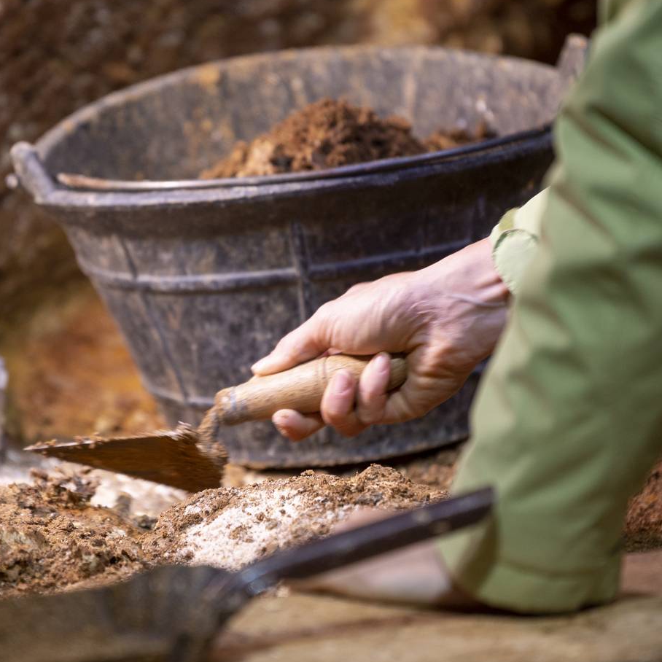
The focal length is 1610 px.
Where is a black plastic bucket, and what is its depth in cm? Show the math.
Pixel: (280, 224)
Edge pixels: (87, 271), (547, 130)
Span in the image = √((547 − 87)² + (271 − 130)²) = 481 px
Real span ≈ 34.0 cm
Depth = focal length × real span / span in the image = 1610 × 34.0 / 481 = 113.8 cm
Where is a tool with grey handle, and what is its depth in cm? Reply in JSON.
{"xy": [125, 619], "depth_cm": 69.2}
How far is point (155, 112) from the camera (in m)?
1.31
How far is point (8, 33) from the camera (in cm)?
141.0
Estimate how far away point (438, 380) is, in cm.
88.9
